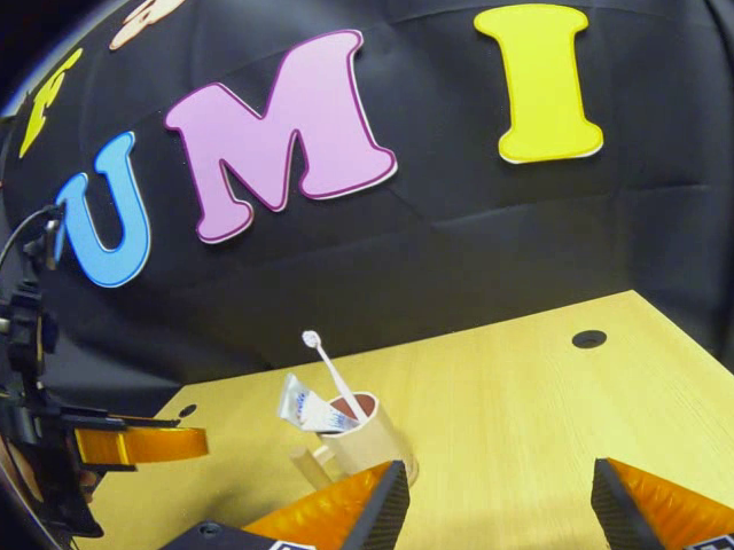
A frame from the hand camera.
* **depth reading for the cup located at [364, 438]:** 308 millimetres
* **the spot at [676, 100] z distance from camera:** 364 millimetres
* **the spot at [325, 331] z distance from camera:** 695 millimetres
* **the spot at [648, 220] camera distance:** 459 millimetres
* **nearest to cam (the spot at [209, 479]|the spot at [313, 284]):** the spot at [209, 479]
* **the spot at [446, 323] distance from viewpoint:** 633 millimetres
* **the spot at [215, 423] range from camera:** 609 millimetres
